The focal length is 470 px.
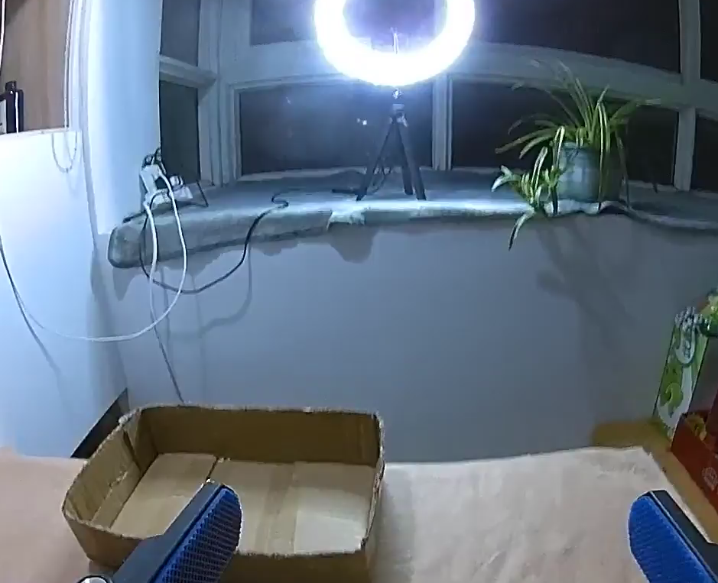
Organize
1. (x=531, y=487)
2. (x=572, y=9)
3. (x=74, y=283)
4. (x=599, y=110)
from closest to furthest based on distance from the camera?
(x=531, y=487) < (x=599, y=110) < (x=74, y=283) < (x=572, y=9)

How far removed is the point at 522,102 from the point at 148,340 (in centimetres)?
128.0

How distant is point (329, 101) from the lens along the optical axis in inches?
57.18

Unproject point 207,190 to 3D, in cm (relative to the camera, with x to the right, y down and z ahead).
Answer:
(-45.4, -30.7, 133.9)

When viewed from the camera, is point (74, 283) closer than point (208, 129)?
Yes

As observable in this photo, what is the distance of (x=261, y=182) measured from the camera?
4.808 feet

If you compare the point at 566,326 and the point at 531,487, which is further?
the point at 566,326

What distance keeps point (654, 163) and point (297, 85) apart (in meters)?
1.248

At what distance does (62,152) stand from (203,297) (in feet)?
1.249

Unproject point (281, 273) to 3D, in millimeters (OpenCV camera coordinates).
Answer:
(-133, -33, 798)

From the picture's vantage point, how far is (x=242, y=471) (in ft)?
1.410

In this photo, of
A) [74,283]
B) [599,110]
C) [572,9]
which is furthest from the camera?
[572,9]

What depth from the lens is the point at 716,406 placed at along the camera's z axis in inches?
24.11

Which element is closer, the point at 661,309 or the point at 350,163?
the point at 661,309

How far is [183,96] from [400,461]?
1.188m

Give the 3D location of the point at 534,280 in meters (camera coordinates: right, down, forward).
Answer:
(0.298, -0.023, 0.771)

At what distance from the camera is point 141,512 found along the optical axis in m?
0.373

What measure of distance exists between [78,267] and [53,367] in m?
0.186

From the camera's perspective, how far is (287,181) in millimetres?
1423

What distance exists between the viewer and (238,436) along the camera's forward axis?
43.8 cm

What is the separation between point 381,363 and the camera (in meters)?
0.830

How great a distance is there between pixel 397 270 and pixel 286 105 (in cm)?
94.9

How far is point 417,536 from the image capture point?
34.4 cm
